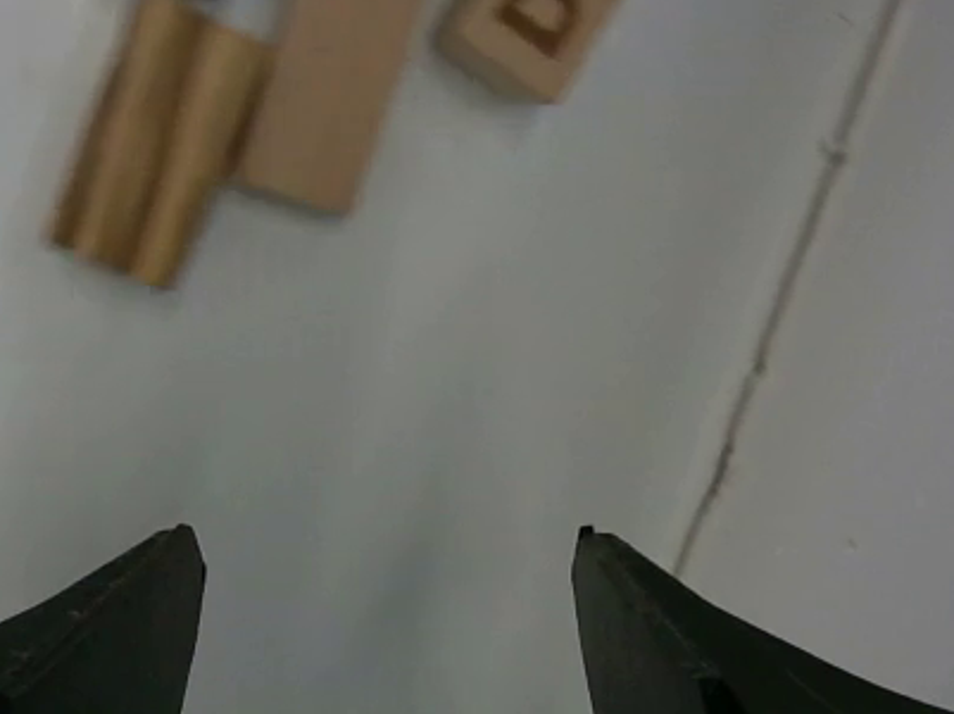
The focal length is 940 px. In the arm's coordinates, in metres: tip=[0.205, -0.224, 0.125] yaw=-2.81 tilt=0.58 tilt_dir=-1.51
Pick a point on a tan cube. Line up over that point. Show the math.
Tan cube: pixel (529, 15)
Where the gripper would land: (325, 376)
Offset right in the image ≈ 0.048 m
Offset up in the image ≈ 0.091 m
Image right, in the arm's axes = (cos(yaw), sin(yaw)) = (cos(-2.81), sin(-2.81)) = (-0.946, -0.326)
Image up, in the arm's axes = (-sin(yaw), cos(yaw)) = (0.326, -0.946)
Move = offset right * image right + offset up * image up = 0.048 * (-0.946, -0.326) + 0.091 * (0.326, -0.946) = (-0.016, -0.102) m
New position = tip + move = (0.205, -0.224) + (-0.016, -0.102) = (0.189, -0.326) m
Length of the move = sqrt((-0.016)^2 + (-0.102)^2) = 0.103 m
Already lined up (within 0.02 m)? 0.103 >= 0.02, so no
